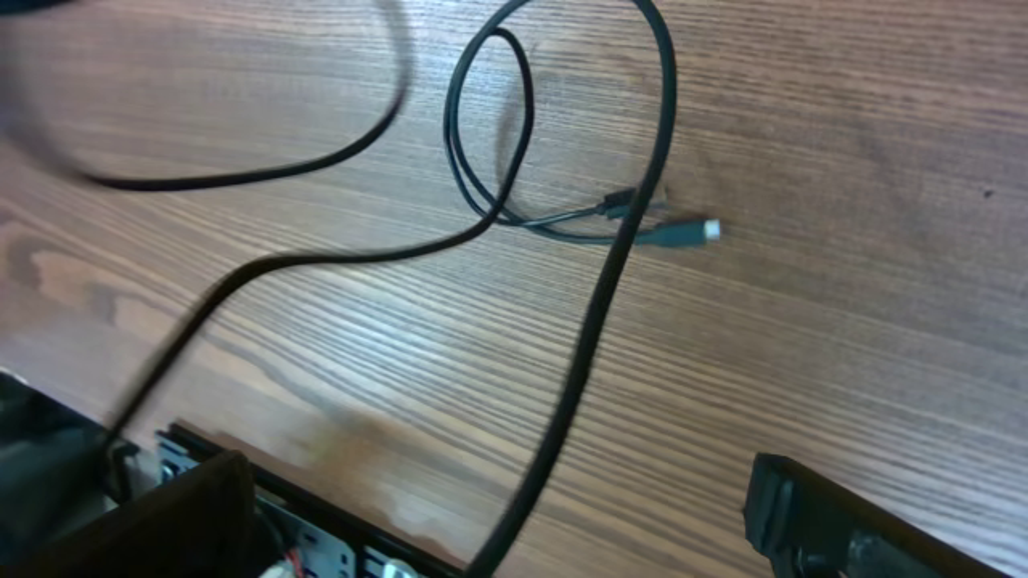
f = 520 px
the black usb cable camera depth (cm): 25.8
